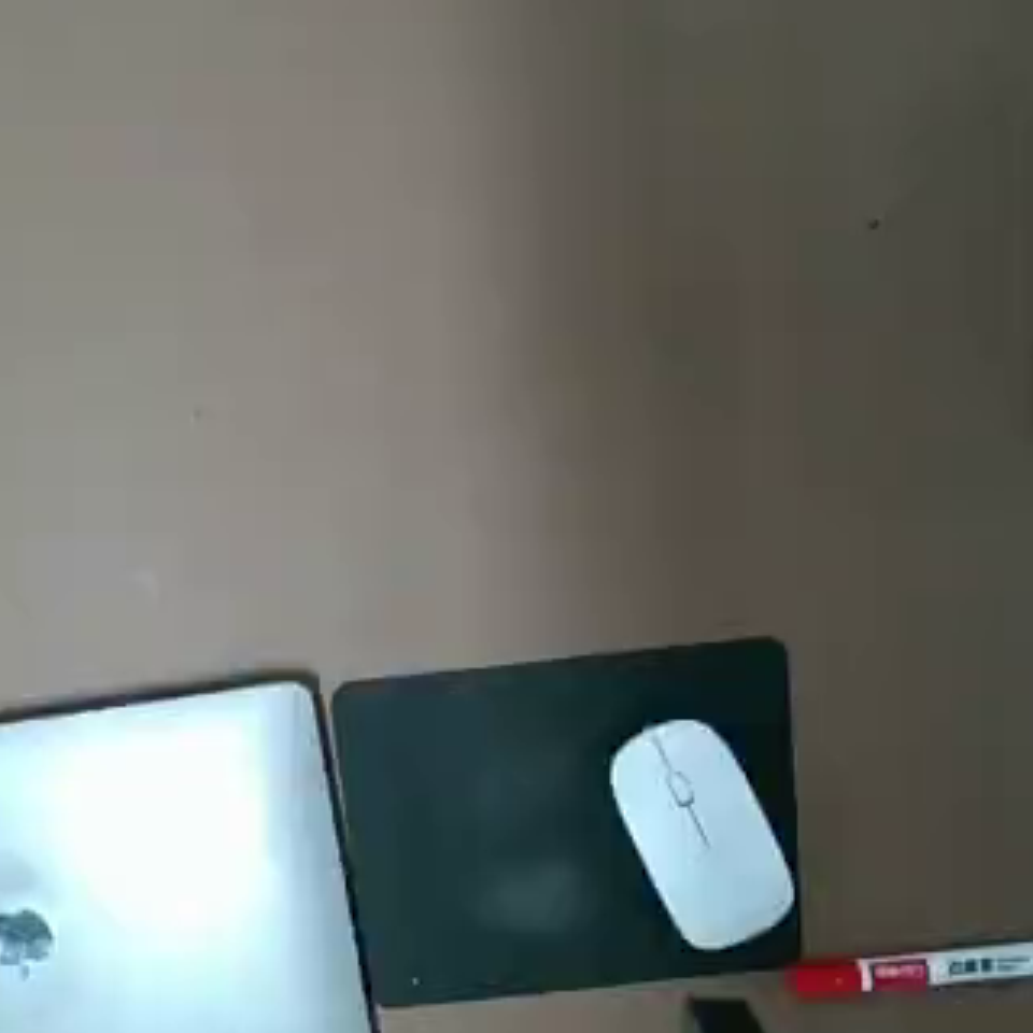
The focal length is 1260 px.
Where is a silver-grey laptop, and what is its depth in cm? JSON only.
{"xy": [114, 895], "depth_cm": 58.0}
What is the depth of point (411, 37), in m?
0.518
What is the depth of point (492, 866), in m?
0.583
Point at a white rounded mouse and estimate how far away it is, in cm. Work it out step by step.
Location: (711, 850)
Edges: (649, 731), (751, 933)
Size in the image = √((751 - 649)² + (933 - 731)²) = 226 px
Physical size ≈ 10.8 cm
Depth = focal length × physical size / size in the image = 1260 × 10.8 / 226 = 60.2 cm
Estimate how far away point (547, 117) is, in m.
0.524
